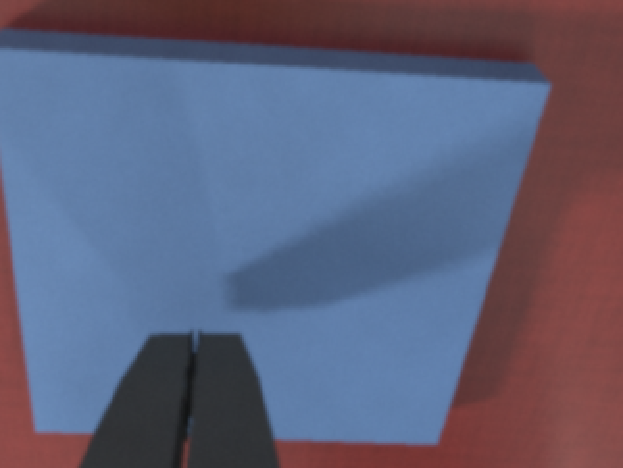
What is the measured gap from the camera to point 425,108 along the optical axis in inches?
4.48

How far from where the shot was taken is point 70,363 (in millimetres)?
141

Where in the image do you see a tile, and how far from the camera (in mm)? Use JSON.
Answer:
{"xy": [256, 218], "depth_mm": 124}

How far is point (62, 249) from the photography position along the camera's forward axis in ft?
0.41

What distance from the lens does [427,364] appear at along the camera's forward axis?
0.15 metres

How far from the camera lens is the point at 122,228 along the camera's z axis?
123 mm
